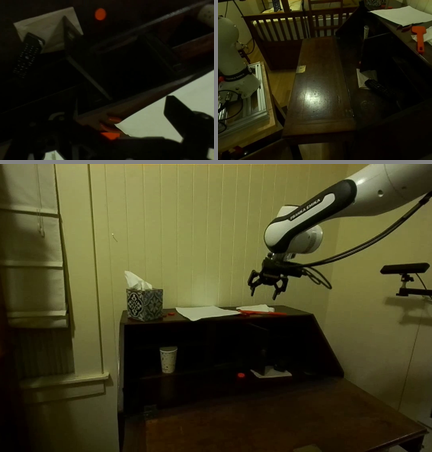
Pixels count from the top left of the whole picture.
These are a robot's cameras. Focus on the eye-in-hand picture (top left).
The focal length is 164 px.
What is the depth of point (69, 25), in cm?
43.8
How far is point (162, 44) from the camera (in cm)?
44.2
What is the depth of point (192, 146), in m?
0.080
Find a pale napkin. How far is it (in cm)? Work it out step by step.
Pixel: (46, 26)
Edges: (44, 14), (54, 51)
Span in pixels = sqrt((54 - 44)**2 + (51 - 14)**2) = 38 px
True span ~ 11.4 cm
Depth = focal length * true span / span in pixels = 164 * 11.4 / 38 = 49.2 cm
